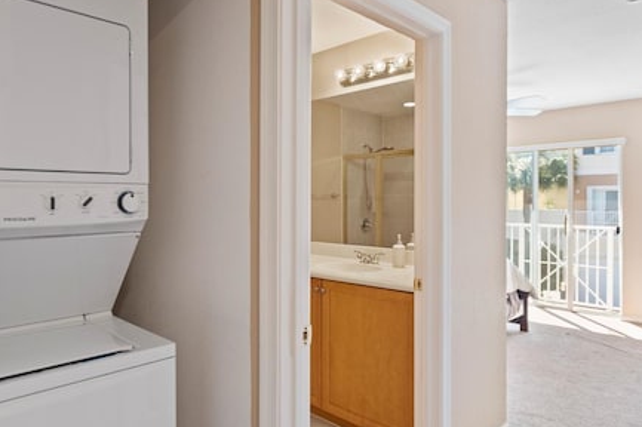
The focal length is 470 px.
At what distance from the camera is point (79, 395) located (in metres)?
1.01

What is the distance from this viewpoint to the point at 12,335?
119 cm

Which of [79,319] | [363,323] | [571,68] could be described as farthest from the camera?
[571,68]

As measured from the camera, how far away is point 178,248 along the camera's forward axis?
4.99ft

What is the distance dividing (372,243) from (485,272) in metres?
1.04

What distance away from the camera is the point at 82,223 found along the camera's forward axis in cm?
112

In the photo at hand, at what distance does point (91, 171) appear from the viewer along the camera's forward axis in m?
1.14

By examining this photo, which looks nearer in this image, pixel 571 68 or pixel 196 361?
pixel 196 361

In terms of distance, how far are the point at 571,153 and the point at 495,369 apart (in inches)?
169

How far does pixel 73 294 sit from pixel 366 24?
7.93 ft

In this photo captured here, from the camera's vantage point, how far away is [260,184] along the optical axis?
4.11 ft

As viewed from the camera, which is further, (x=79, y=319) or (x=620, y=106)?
(x=620, y=106)

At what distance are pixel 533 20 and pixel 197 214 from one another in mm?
2592

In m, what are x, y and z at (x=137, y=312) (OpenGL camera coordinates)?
(-0.71, -0.38, -1.73)

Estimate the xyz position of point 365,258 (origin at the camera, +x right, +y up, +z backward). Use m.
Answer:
(0.29, -0.31, -3.27)

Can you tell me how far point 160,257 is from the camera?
1.60 m

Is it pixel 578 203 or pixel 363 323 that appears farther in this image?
pixel 578 203

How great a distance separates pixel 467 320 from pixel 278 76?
62.1 inches

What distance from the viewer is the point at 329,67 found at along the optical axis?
3486 mm

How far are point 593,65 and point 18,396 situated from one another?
15.0ft

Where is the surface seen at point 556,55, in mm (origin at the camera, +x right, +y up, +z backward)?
(1794, 1222, -3785)

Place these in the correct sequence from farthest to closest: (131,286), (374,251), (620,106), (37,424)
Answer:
(620,106) → (374,251) → (131,286) → (37,424)

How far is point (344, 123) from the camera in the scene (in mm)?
3466
